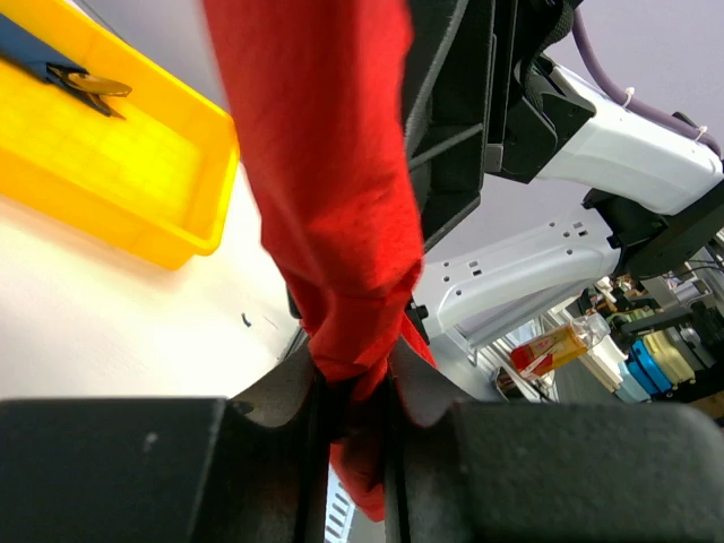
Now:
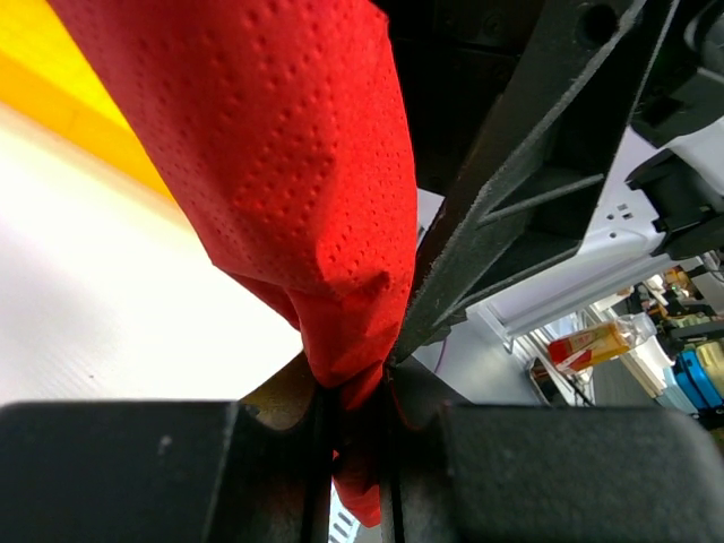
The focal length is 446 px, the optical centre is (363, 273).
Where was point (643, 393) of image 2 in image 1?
[602, 389]
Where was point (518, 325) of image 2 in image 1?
[480, 336]
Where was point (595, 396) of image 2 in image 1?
[559, 397]
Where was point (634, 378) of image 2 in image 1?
[592, 375]
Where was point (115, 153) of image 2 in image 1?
[41, 196]
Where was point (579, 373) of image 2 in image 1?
[542, 378]
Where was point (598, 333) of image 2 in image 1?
[557, 336]
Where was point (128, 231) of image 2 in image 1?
[61, 280]
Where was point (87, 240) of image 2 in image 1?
[12, 294]
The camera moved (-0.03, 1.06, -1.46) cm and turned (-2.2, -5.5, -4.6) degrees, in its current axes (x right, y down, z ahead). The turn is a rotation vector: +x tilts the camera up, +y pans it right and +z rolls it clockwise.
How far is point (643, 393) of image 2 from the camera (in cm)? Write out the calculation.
Same point in image 1: (602, 389)
Lens distortion: small
With the camera's turn undone = (602, 389) rotated by (2.2, 5.5, 4.6) degrees = (647, 398)
Shift in y = 398 - 393 = 5 px, too small to triangulate
Depth ≈ 125.7 cm
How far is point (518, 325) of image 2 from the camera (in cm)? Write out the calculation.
Same point in image 1: (480, 336)
Lens distortion: small
With the camera's turn undone = (480, 336) rotated by (2.2, 5.5, 4.6) degrees = (521, 331)
Shift in y = 331 - 325 = 6 px, too small to triangulate
Depth ≈ 79.5 cm
